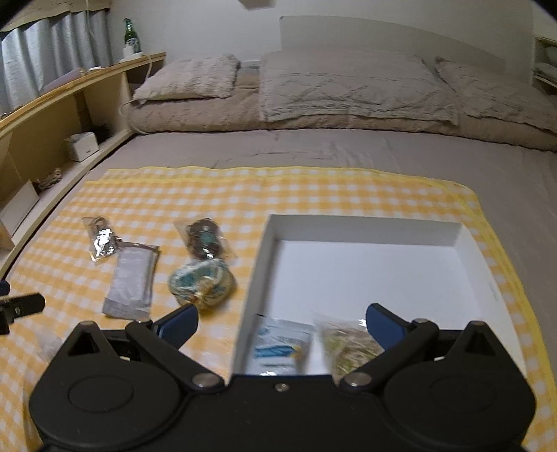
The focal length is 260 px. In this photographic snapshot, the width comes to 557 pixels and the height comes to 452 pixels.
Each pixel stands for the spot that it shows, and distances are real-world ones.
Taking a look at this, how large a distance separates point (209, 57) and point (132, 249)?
828mm

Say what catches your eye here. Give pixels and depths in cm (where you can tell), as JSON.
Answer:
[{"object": "dark packet", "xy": [205, 238], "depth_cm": 40.7}, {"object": "brown packet", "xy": [101, 239], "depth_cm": 39.9}, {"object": "green bottle", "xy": [129, 33]}, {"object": "white box", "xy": [362, 229], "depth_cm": 37.9}, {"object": "blue-white sachet", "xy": [278, 347], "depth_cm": 25.1}, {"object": "grey pouch", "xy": [132, 278], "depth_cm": 34.2}]

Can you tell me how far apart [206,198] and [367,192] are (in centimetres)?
32.6

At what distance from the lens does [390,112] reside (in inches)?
28.48

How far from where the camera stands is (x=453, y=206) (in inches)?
17.78

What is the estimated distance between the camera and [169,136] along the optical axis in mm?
788

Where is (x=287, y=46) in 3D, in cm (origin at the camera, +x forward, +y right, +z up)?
(89.7, 0.9, 85.1)

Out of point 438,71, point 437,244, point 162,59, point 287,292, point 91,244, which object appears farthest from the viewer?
point 162,59

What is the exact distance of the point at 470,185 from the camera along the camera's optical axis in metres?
0.506

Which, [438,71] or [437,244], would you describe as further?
[438,71]

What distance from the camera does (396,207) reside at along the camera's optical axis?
1.495 feet

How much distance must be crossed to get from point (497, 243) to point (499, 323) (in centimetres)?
21.8

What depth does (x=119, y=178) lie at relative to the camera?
585mm

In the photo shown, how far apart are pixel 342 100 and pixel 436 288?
66.3cm

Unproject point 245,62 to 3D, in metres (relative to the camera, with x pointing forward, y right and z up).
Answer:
(0.945, -0.176, 0.795)

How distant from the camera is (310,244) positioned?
0.396 meters

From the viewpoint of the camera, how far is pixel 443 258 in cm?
35.9

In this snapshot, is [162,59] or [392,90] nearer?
[392,90]
